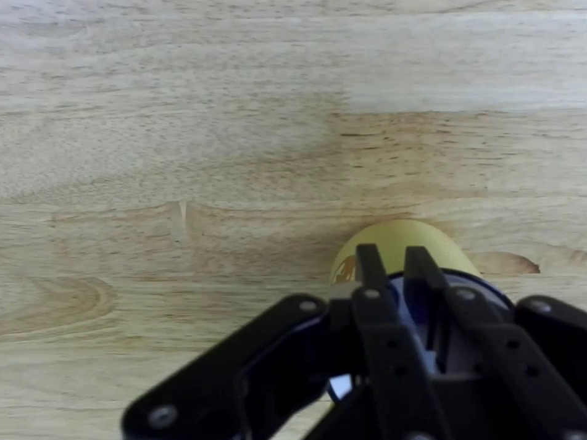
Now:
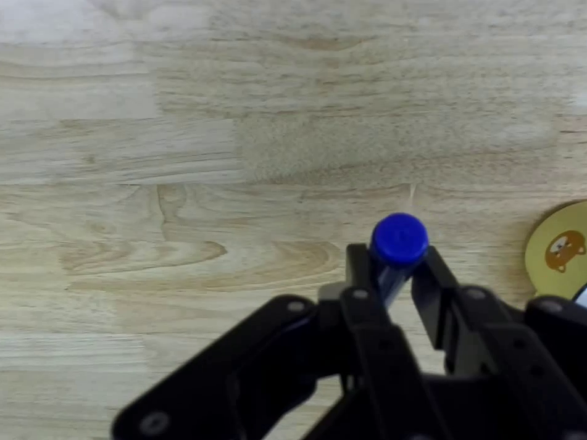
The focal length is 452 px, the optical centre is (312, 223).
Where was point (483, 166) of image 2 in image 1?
[261, 179]
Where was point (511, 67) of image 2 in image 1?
[266, 56]
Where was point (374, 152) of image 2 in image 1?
[128, 162]
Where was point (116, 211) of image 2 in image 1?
out of view
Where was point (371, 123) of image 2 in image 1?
[117, 126]
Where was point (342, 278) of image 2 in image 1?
[123, 324]
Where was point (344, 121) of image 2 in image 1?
[84, 124]
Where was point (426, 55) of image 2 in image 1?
[164, 42]
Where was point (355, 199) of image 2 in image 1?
[118, 222]
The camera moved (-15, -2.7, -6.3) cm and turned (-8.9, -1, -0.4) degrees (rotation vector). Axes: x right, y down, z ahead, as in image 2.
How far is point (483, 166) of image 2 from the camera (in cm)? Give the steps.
Same point in image 1: (261, 179)
Lens distortion: small
With the camera's turn undone = (261, 179) rotated by (8.9, 1, 0.4) degrees = (268, 106)
Disparity in x = 268 - 483 = -215 px
Pixels from centre = 268 - 312 = -44 px
Depth = (focal length * move right - pixels from centre * move ahead) / disparity = (452 * (-15) - (-44) * (-6.3)) / (-215) = (-6780 - 277.2) / (-215) = -7057.2 / (-215) = 32.8 cm
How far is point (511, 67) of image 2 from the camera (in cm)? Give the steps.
Same point in image 1: (266, 56)
Lens distortion: small
With the camera's turn undone = (266, 56) rotated by (8.9, 1, 0.4) degrees = (272, -29)
Disparity in x = 272 - 511 = -239 px
Pixels from centre = 272 - 312 = -40 px
Depth = (focal length * move right - pixels from centre * move ahead) / disparity = (452 * (-15) - (-40) * (-6.3)) / (-239) = (-6780 - 252) / (-239) = -7032 / (-239) = 29.4 cm
